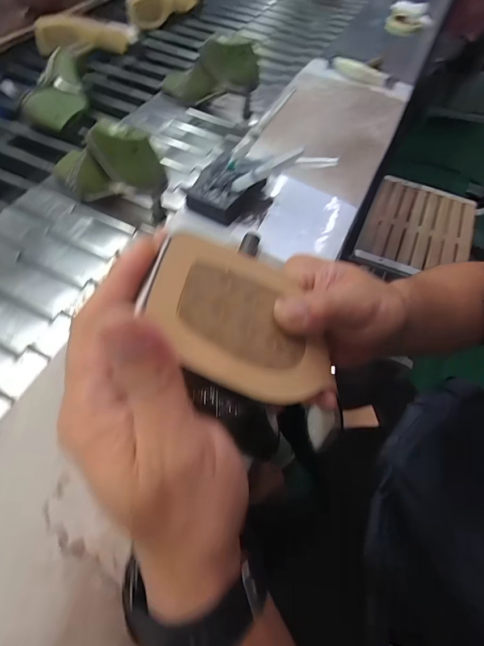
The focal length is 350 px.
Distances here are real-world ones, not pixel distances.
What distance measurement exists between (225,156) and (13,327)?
15.86 inches

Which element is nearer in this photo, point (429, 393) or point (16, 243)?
point (429, 393)

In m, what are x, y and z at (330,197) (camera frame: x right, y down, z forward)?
(0.147, -0.209, 0.578)

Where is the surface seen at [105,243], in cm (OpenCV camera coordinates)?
(-22.6, -13.2, 57.7)

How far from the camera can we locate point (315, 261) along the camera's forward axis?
0.812ft

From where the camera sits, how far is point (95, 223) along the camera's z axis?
0.591 metres

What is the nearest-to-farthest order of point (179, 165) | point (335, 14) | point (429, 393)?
1. point (429, 393)
2. point (179, 165)
3. point (335, 14)

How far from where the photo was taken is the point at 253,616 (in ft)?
0.516

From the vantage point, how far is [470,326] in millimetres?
377

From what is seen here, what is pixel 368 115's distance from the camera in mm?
733

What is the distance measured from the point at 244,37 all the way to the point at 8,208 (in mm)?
904

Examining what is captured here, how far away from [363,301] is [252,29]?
1.277m

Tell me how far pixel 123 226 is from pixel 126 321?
1.702 ft

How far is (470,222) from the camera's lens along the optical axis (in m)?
0.979

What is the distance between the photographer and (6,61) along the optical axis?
0.890 m

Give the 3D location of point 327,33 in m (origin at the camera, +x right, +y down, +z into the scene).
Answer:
(0.269, -0.906, 1.089)

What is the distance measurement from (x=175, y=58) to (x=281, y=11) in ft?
1.680

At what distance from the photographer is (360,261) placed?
2.932ft

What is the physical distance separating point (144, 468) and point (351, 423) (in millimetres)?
216

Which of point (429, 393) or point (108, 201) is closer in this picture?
point (429, 393)

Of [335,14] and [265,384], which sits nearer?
[265,384]

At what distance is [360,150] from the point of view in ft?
2.168

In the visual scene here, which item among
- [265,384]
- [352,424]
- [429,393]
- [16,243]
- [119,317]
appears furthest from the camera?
[16,243]
